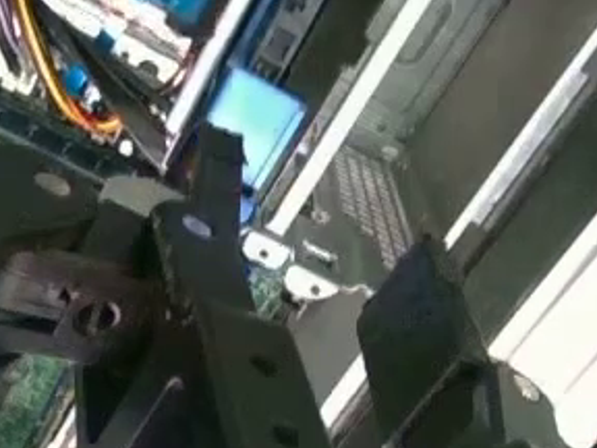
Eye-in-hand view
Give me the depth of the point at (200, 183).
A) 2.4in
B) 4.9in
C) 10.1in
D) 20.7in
B
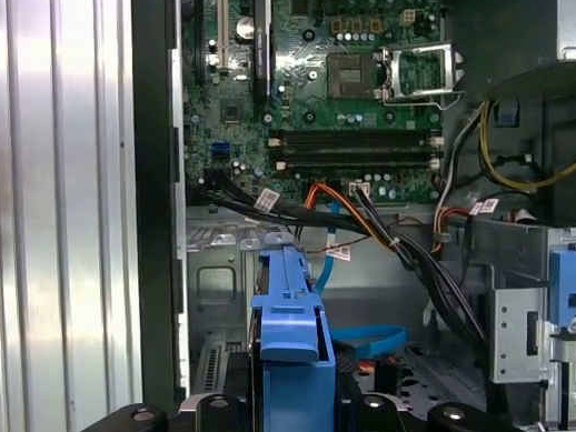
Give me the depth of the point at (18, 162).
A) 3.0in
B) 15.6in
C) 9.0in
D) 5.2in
B
